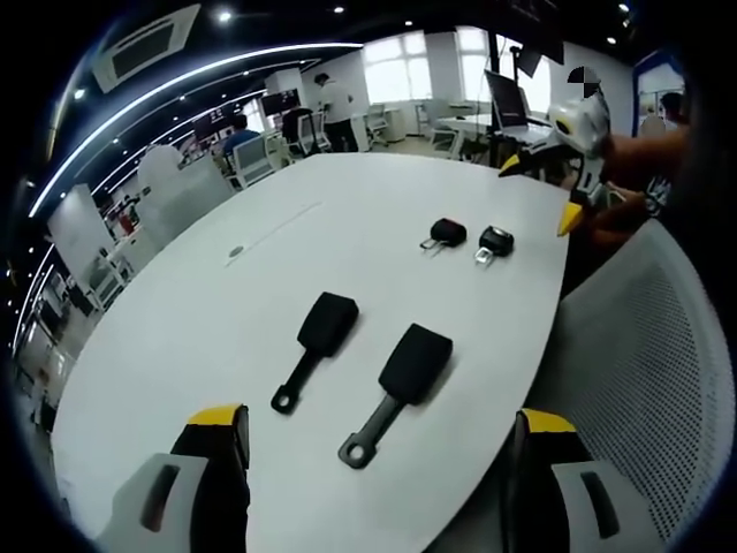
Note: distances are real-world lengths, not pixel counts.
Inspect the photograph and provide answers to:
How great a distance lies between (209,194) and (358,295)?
40.31 inches

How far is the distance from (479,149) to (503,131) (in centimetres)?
175.3

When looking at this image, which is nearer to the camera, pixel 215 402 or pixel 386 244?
pixel 215 402

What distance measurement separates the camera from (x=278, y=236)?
495mm

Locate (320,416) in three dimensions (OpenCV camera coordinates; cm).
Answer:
(-6.2, 12.8, 22.6)

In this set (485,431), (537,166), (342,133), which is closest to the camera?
(485,431)

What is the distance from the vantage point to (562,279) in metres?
0.30

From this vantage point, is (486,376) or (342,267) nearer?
(486,376)

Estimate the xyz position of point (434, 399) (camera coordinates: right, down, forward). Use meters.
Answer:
(0.054, 0.105, 0.223)

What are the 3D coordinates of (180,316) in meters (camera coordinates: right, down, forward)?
(-0.403, 0.046, 0.370)

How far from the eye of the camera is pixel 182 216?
2.522 feet

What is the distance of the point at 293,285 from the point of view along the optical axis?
0.37 m

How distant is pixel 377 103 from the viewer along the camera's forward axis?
3.57 meters

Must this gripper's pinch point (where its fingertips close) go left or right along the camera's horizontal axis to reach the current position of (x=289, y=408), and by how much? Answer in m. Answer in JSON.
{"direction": "left", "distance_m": 0.101}

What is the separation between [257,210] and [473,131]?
1971 millimetres

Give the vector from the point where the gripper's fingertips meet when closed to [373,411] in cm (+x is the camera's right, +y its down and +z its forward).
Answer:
(-1.0, 5.9, 10.8)

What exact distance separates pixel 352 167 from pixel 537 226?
618 millimetres

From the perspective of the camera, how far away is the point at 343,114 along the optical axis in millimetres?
2801

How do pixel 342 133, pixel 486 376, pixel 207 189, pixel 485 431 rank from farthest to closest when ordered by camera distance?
pixel 342 133 → pixel 207 189 → pixel 486 376 → pixel 485 431

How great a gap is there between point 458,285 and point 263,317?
28.5 centimetres

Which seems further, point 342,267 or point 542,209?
point 542,209

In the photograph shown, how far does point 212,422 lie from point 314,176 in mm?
844

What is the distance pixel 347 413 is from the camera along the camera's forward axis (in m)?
0.23

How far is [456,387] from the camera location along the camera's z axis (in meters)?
0.23

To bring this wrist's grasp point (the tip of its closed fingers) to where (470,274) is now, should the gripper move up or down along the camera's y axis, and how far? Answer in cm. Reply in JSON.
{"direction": "up", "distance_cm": 8.5}

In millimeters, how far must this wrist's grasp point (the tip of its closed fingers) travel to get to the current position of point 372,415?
116

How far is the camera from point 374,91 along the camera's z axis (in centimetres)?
346.5
